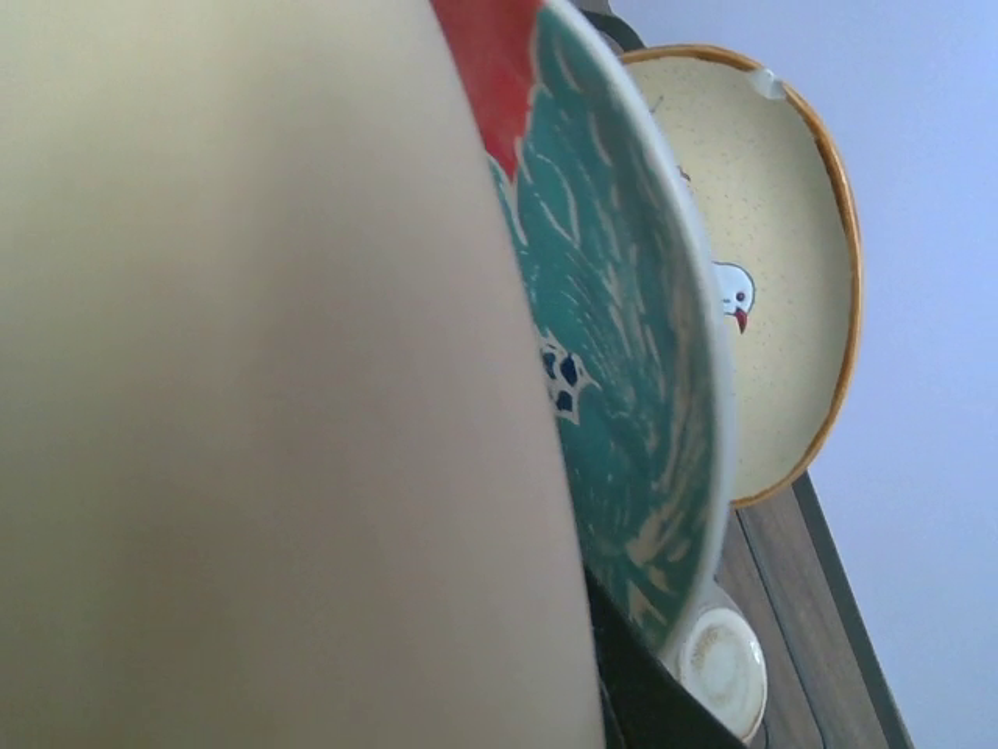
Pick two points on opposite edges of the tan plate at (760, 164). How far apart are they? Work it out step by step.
True size: about 14.8 cm
Edges: (716, 47), (819, 449)
Size in pixels = sqrt((819 - 716)^2 + (449 - 47)^2) = 415 px
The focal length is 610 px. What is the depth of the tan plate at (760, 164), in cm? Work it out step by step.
Distance = focal length * true size / size in pixels = 610 * 14.8 / 415 = 21.8 cm
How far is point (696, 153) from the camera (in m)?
0.240
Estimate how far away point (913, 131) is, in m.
0.390
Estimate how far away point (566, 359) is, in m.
0.153
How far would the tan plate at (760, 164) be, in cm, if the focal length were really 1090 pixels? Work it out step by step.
Distance = focal length * true size / size in pixels = 1090 * 14.8 / 415 = 38.9 cm
